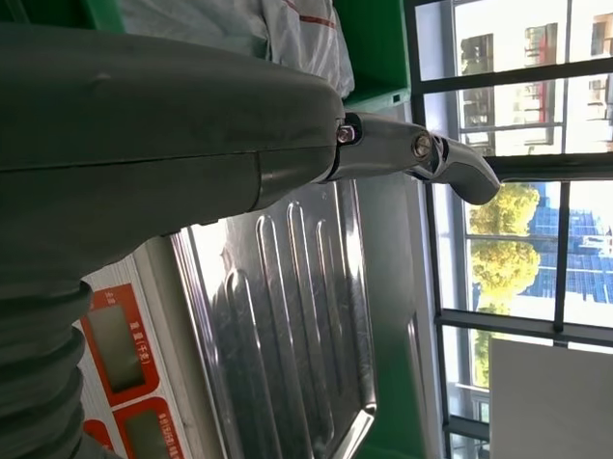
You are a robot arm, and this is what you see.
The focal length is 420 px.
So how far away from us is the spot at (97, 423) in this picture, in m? It's 0.230 meters away.
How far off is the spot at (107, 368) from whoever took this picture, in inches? 8.9 inches, roughly.
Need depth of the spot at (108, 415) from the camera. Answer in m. 0.232 meters.
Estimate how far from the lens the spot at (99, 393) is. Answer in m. I'd estimate 0.227 meters.
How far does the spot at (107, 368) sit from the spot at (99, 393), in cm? They're about 1.5 centimeters apart.
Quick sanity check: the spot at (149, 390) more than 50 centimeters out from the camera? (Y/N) N.
